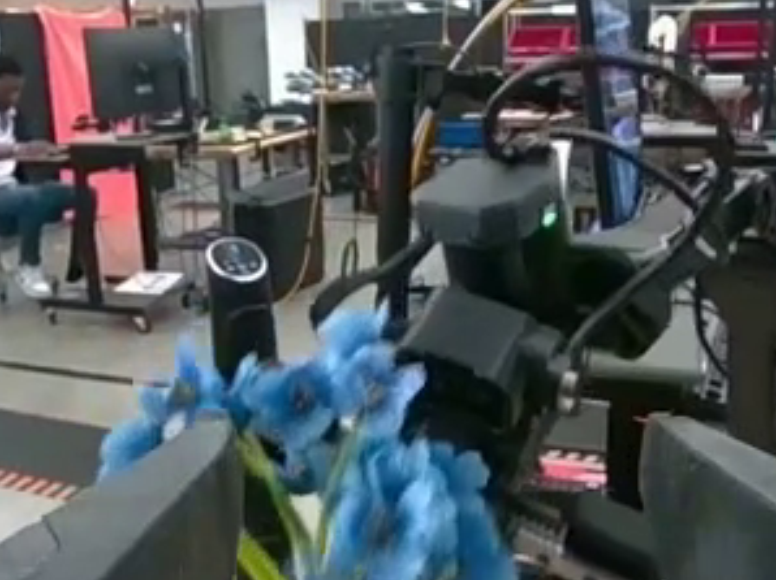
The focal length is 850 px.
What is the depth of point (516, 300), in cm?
37.5
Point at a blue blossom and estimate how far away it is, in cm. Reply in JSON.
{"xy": [290, 394], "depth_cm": 24.3}
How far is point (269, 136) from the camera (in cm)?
484.2
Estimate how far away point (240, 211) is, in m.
4.392
